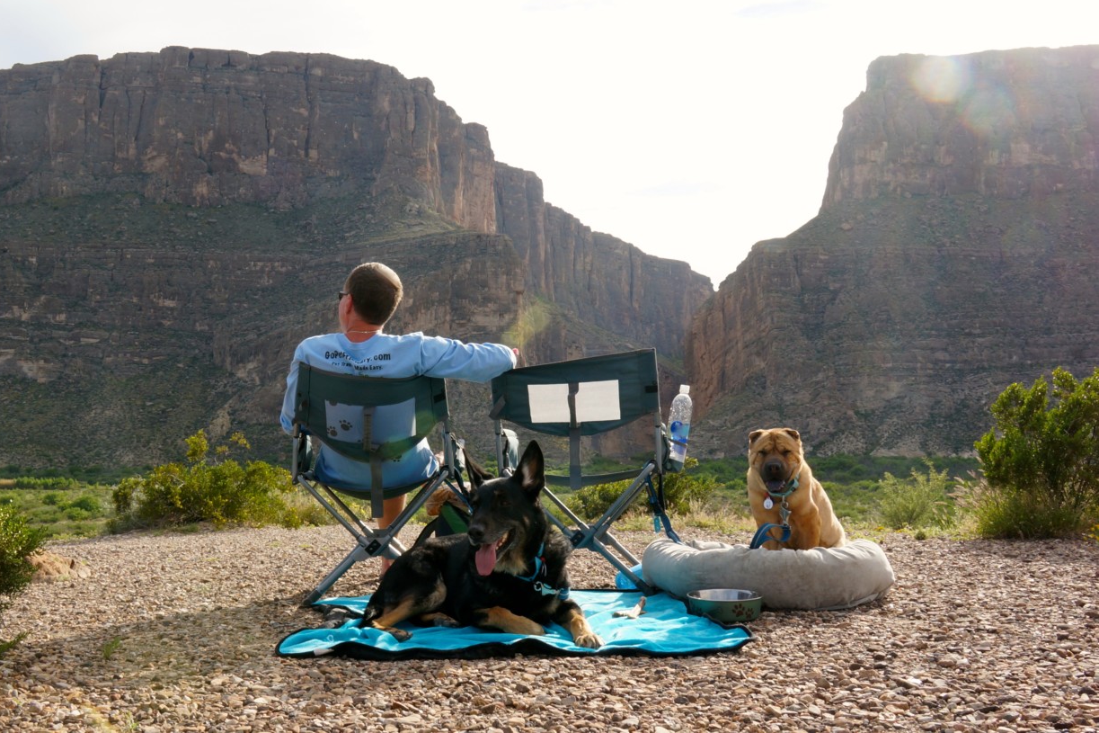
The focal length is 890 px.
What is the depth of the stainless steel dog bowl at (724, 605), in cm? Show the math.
Endpoints: (687, 604), (762, 604)
True size ~ 37.5 cm
Size in pixels = 762 - 687 = 75 px
Depth = focal length * true size / size in pixels = 890 * 37.5 / 75 = 445.0 cm
